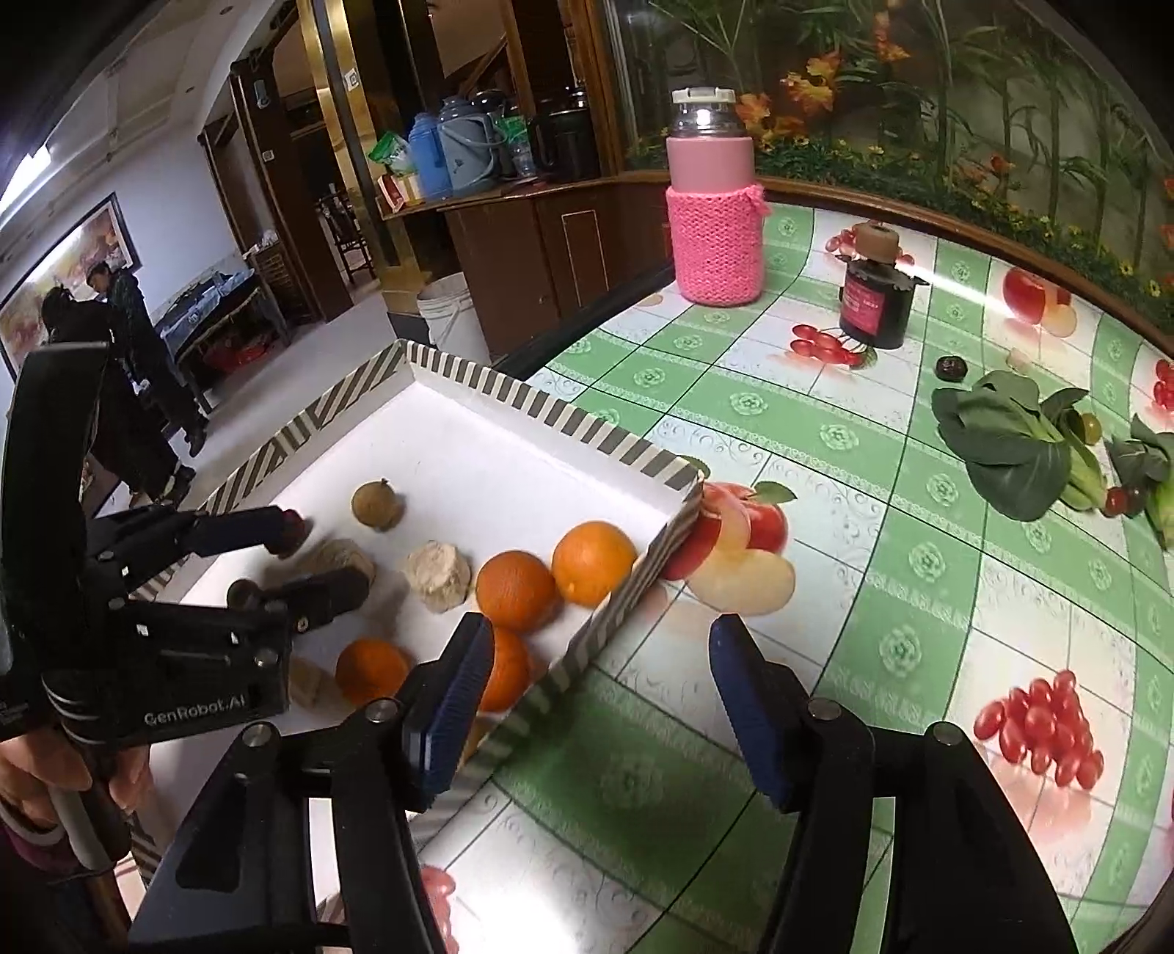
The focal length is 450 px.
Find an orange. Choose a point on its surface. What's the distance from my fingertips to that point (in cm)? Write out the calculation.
Where the fingertips would meet: pixel (603, 629), depth ≈ 12.9 cm
Orange: pixel (593, 558), depth ≈ 16.0 cm
Forward = object depth − fingertip depth = 16.0 − 12.9 = 3.1 cm
Right of the fingertips ≈ -0.3 cm
Down from the fingertips ≈ -1.8 cm
Distance = √(forward² + right² + down²) = √(3.1² + (-0.3)² + (-1.8)²) = 3.6 cm
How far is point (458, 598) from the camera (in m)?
0.183
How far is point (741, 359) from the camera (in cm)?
28.6
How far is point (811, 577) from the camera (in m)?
0.175
